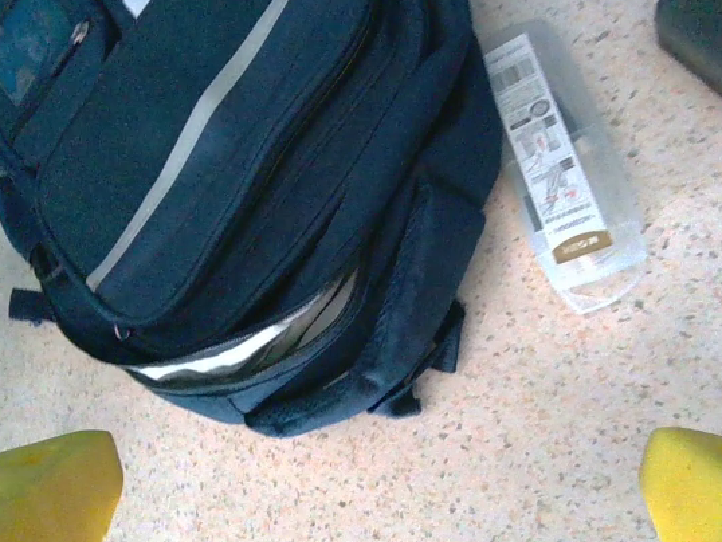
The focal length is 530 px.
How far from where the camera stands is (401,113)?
0.227 m

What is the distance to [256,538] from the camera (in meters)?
0.308

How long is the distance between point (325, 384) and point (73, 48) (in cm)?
30.4

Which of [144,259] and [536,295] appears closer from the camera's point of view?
[536,295]

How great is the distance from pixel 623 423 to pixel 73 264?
308mm

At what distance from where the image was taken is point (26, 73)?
39.0 centimetres

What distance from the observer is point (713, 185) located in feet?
0.705

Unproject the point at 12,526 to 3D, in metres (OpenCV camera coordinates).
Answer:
(-0.046, 0.034, 0.070)

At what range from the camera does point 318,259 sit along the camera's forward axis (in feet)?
0.784

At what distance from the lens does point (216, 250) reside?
0.256 metres

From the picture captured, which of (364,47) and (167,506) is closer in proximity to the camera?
(364,47)

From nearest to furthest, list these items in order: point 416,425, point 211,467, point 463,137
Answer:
point 463,137, point 416,425, point 211,467

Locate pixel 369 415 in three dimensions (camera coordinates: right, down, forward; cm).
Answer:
(0.5, 7.7, 28.1)

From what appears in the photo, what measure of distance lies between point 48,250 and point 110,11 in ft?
0.553

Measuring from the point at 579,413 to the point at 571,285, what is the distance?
5.7 centimetres

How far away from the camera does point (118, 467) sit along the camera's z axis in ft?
0.320

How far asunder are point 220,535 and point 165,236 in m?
0.186

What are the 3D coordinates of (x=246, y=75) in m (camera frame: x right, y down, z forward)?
(-0.058, -0.099, 0.266)

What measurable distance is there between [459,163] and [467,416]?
0.121 metres

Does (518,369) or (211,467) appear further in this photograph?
(211,467)

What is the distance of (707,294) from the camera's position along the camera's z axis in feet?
0.695

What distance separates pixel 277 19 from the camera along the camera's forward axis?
0.262 metres

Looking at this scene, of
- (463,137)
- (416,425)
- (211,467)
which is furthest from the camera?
(211,467)
